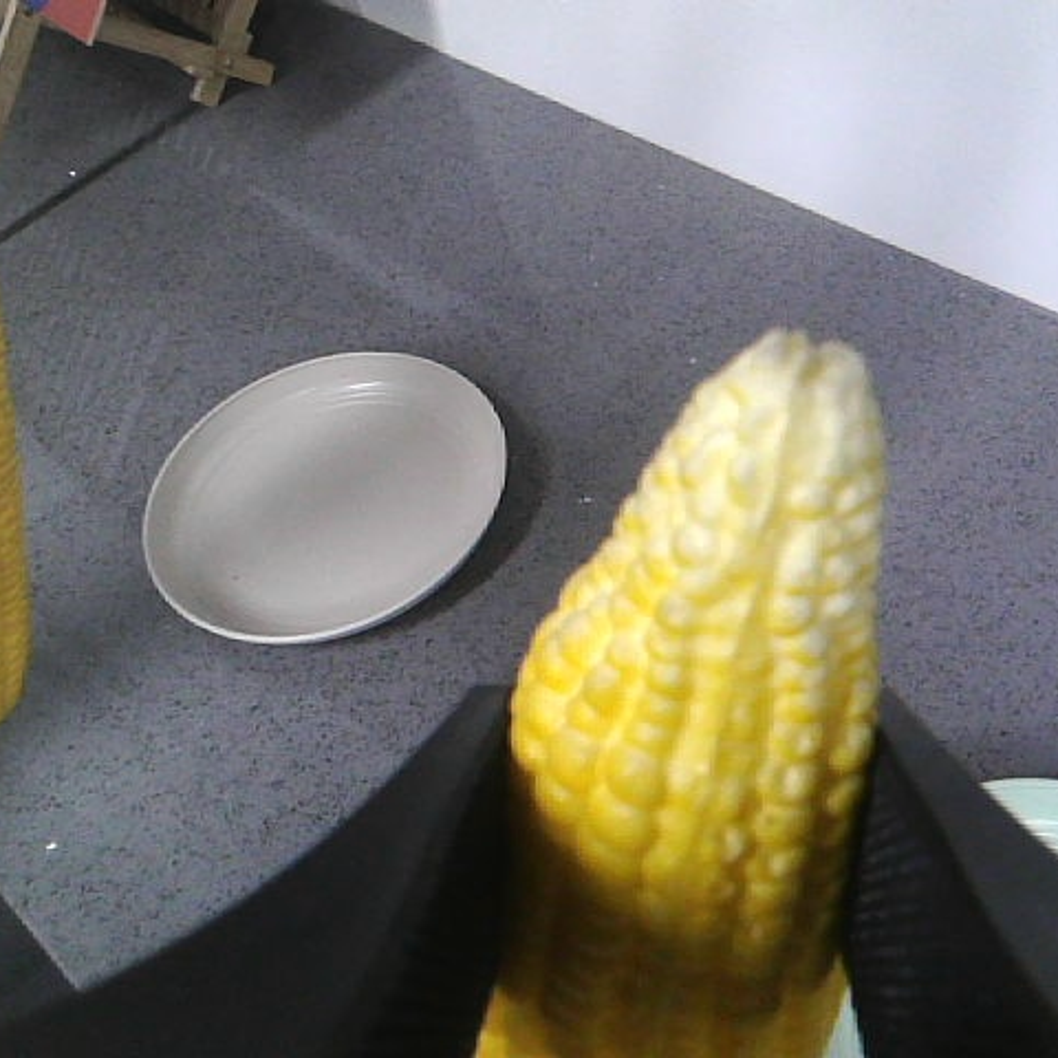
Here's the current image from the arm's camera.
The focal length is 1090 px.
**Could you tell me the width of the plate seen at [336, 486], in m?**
0.205 m, roughly.

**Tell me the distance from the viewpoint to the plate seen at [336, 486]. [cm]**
The camera is 64.9 cm from the plate seen at [336, 486].

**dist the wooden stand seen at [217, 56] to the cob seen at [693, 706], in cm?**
approx 99.6 cm

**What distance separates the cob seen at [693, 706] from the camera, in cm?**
About 9.9 cm.

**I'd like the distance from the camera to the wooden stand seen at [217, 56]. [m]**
0.926 m from the camera.

